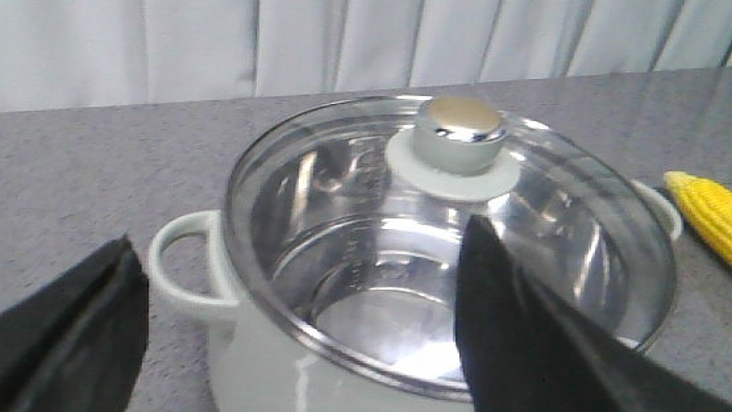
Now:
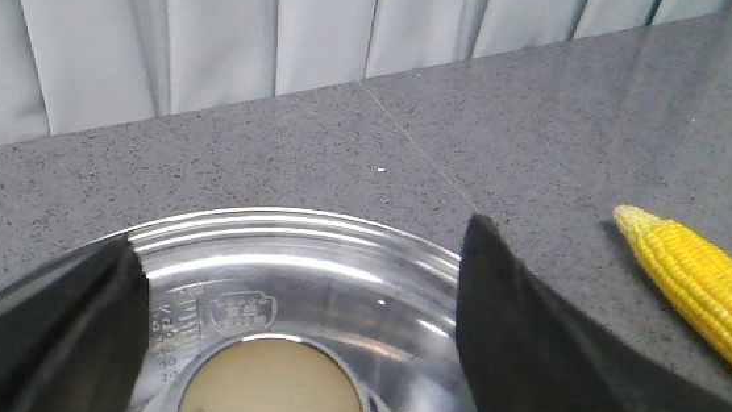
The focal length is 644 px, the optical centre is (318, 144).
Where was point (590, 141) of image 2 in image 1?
[657, 138]
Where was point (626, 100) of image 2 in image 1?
[692, 115]
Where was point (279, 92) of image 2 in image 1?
[413, 84]
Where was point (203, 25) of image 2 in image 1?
[367, 27]
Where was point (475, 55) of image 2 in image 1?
[569, 75]
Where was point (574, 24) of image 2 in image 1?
[655, 57]
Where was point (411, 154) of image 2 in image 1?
hidden
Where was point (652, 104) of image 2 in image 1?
[714, 119]
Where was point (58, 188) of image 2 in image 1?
[264, 124]
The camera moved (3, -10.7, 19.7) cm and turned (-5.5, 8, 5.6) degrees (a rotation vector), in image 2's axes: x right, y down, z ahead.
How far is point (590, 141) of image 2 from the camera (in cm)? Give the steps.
Same point in image 1: (657, 138)
Lens distortion: small
Without the rotation = (657, 138) rotated by (5.5, -8, -5.6) degrees = (547, 51)
Disparity in y = 51 - 141 = -90 px
Pixels from centre = 51 - 144 = -93 px
Depth = (focal length * move down - pixels from centre * move ahead) / disparity = (644 * (-10.7) - (-93) * 19.7) / (-90) = (-6890.8 - (-1832.1)) / (-90) = -5058.7 / (-90) = 56.2 cm
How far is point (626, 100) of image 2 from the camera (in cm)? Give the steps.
Same point in image 1: (692, 115)
Lens distortion: small
Without the rotation = (692, 115) rotated by (5.5, -8, -5.6) degrees = (576, 26)
Disparity in y = 26 - 100 = -74 px
Pixels from centre = 26 - 144 = -118 px
Depth = (focal length * move down - pixels from centre * move ahead) / disparity = (644 * (-10.7) - (-118) * 19.7) / (-74) = (-6890.8 - (-2324.6)) / (-74) = -4566.2 / (-74) = 61.7 cm
